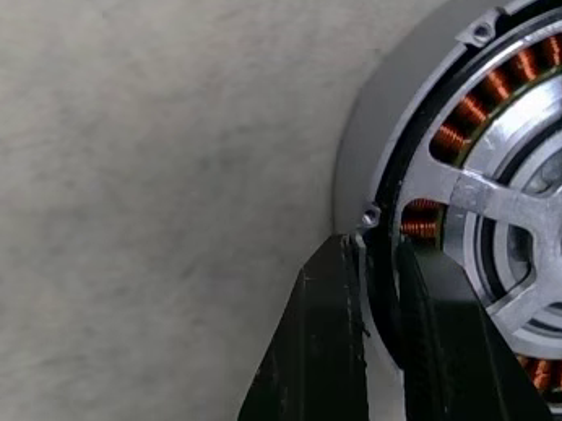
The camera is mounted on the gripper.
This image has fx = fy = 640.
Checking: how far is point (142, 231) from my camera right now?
~0.111 m
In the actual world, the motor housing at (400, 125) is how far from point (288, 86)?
~0.027 m
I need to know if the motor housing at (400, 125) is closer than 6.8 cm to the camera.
No
